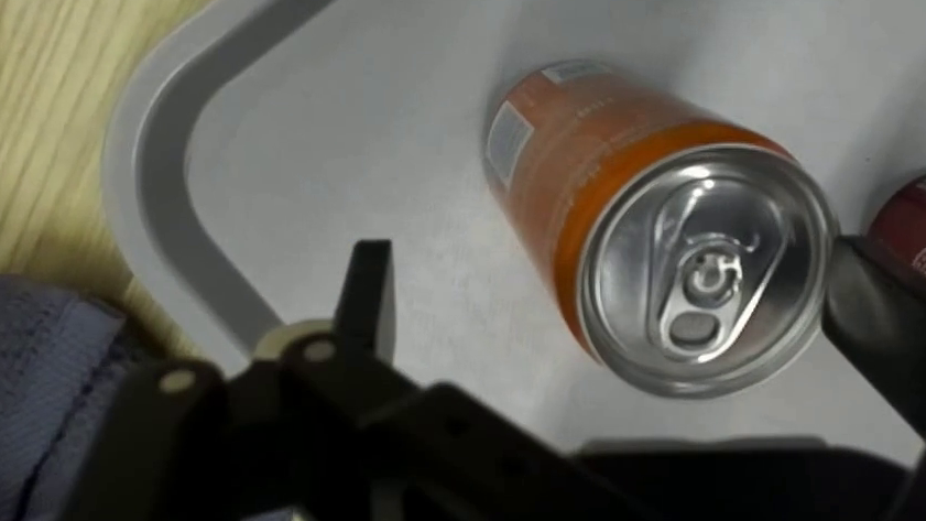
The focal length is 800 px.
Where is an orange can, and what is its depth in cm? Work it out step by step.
Pixel: (668, 215)
Edge pixels: (595, 357), (705, 110)
Size in the image = √((705 - 595)² + (357 - 110)²) = 270 px
True size ≈ 5.3 cm
Depth = focal length × true size / size in the image = 800 × 5.3 / 270 = 15.7 cm
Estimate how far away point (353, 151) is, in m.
0.252
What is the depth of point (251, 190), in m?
0.253
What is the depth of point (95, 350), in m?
0.238
